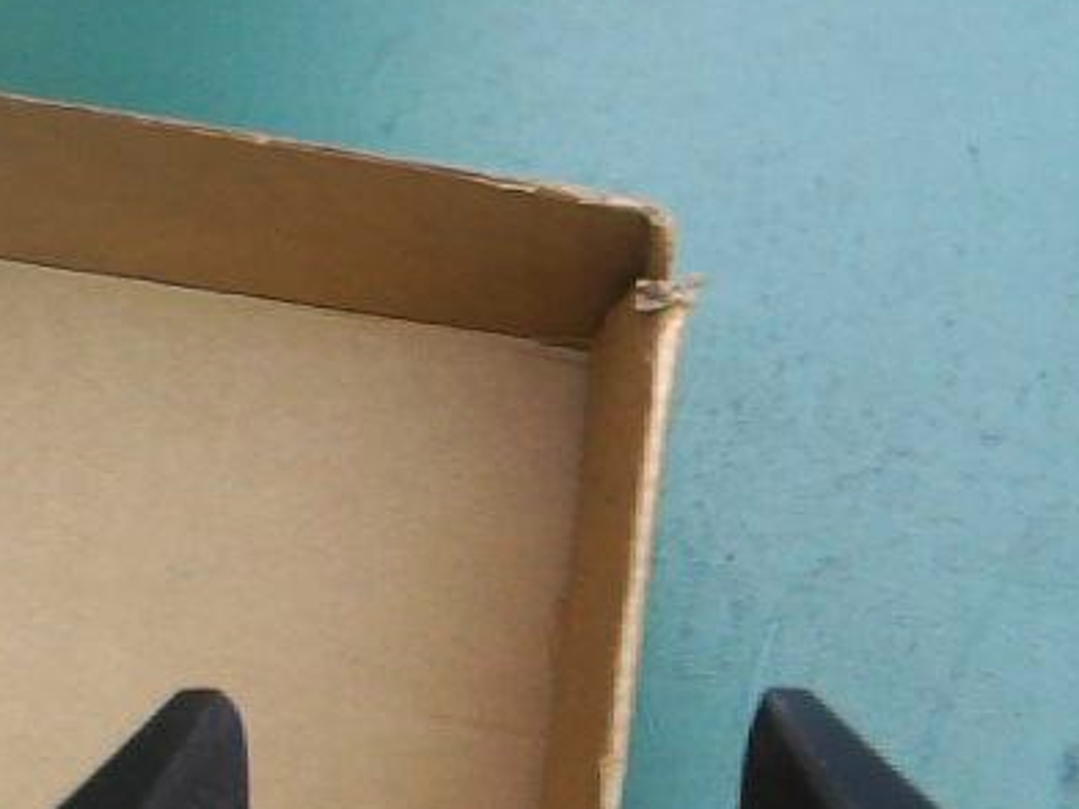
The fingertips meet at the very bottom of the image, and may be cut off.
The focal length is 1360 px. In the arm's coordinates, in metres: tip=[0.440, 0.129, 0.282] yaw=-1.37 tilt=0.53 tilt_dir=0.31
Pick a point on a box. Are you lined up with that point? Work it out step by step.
Box: at (23, 416)
Going straight down, the gripper lands at: (526, 708)
Gap right in the image: about -0.119 m
Gap up in the image: about 0.066 m
Image right, in the arm's axes = (cos(yaw), sin(yaw)) = (cos(-1.37), sin(-1.37)) = (0.199, -0.980)
Image up, in the arm's axes = (-sin(yaw), cos(yaw)) = (0.980, 0.199)
Move = gap right * image right + gap up * image up = -0.119 * (0.199, -0.980) + 0.066 * (0.980, 0.199) = (0.041, 0.130) m
New position = tip + move = (0.440, 0.129) + (0.041, 0.130) = (0.481, 0.259) m
Length of the move = sqrt(0.041^2 + 0.130^2) = 0.136 m
Lined up (within 0.02 m)? 0.136 >= 0.02, so no
